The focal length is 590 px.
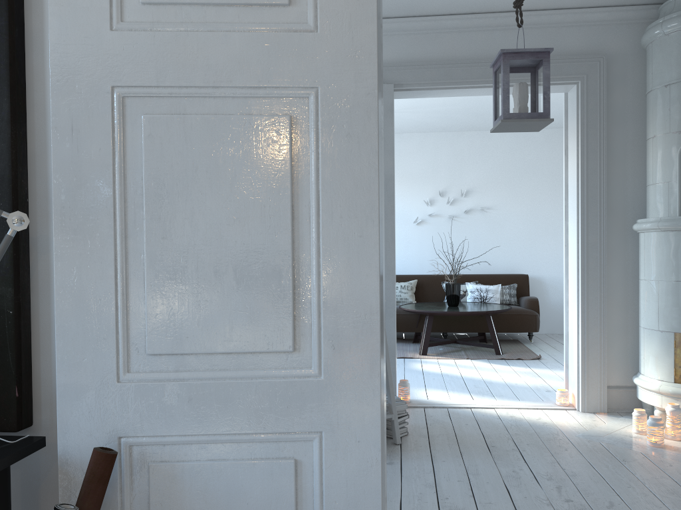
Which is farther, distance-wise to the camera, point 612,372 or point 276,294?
point 612,372

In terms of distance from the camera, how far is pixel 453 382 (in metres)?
5.14

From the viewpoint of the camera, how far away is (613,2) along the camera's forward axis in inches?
157

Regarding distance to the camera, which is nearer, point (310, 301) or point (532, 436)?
point (310, 301)

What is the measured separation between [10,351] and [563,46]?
406 centimetres

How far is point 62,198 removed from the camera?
3.92 ft

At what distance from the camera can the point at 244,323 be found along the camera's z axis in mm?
1220

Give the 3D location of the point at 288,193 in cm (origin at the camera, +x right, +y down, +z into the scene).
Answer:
(-11, -15, 122)

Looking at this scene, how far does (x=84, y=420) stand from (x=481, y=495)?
2097mm

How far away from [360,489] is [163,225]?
27.0 inches

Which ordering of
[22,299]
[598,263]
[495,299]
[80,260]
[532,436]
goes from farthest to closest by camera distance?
1. [495,299]
2. [598,263]
3. [532,436]
4. [22,299]
5. [80,260]

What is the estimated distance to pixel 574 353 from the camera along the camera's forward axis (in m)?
4.25

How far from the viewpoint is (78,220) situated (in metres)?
1.20

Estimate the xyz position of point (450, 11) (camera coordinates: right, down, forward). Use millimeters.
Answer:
(763, -1766, 4090)

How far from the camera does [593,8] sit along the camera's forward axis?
13.2 feet

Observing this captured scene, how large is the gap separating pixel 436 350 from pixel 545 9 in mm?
3877

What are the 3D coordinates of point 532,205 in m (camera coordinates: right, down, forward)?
(2.63, -0.83, 8.07)

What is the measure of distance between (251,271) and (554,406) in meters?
3.67

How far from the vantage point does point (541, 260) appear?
8.08 meters

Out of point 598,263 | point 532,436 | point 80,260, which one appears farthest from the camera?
point 598,263

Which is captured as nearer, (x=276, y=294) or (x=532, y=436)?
(x=276, y=294)

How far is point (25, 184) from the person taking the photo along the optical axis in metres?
1.38

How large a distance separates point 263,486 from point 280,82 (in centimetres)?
84
